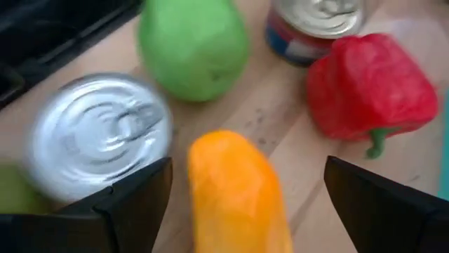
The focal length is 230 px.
Prompt: If an object at the centre and the red pepper located at column 371, row 88 were listed from right to left, would the red pepper located at column 371, row 88 be listed after or before the centre object?
Response: Before

Prompt: Left or right: which direction should I push the red pepper located at column 371, row 88 to widen its gap from the photo's centre line?
Response: Right

Prompt: Ranked by vertical place in the image, with rank 1 nearest the top edge, which of the red pepper located at column 371, row 88 or the green apple has the higher-numbered rank?
Response: The red pepper

